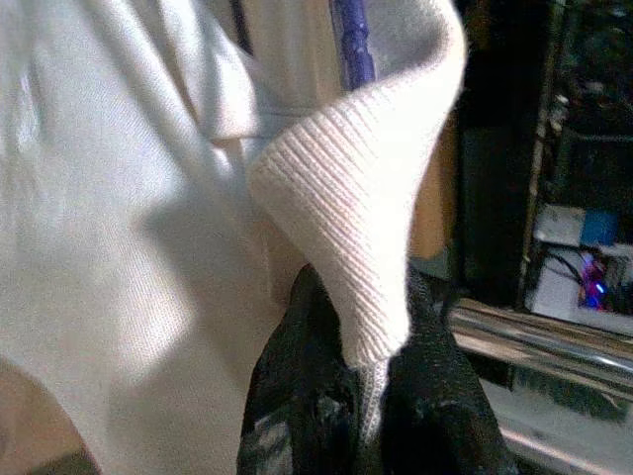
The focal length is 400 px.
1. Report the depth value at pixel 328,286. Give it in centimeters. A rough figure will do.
approx. 6cm
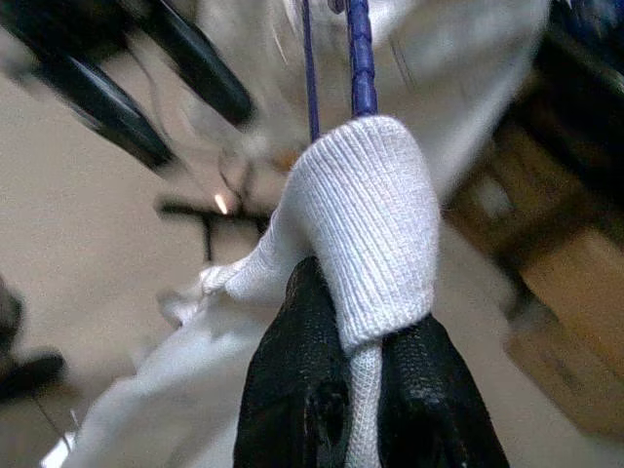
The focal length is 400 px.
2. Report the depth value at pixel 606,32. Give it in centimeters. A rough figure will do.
approx. 91cm
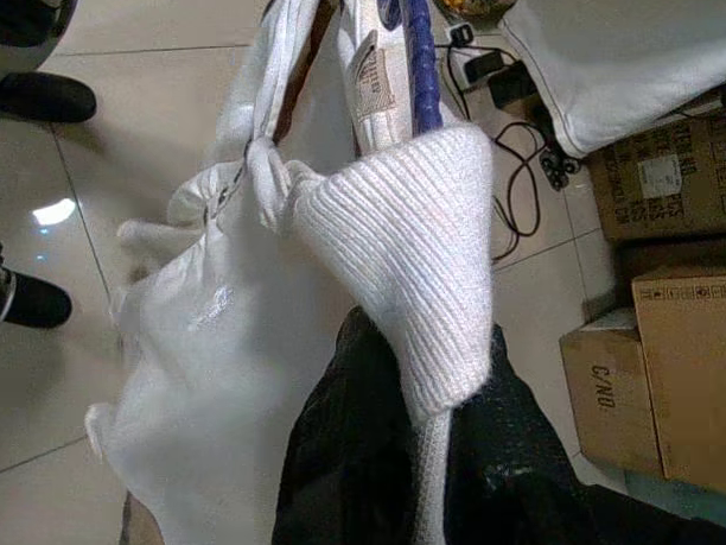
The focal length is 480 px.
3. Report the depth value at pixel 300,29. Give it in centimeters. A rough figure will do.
approx. 17cm
